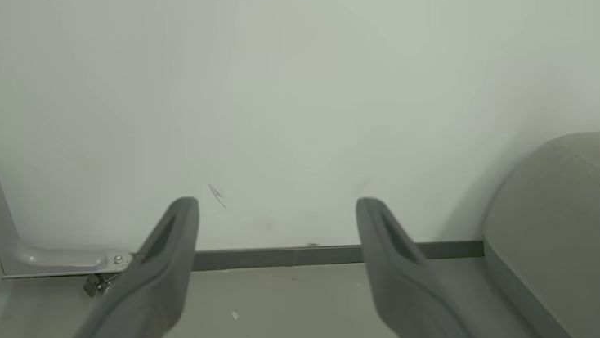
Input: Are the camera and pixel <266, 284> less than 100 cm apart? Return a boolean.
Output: True
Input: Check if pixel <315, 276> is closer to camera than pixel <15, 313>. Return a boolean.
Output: False
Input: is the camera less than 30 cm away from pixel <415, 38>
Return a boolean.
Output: False
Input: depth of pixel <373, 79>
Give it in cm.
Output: Around 62.5 cm.
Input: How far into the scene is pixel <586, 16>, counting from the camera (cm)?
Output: About 62.9 cm.
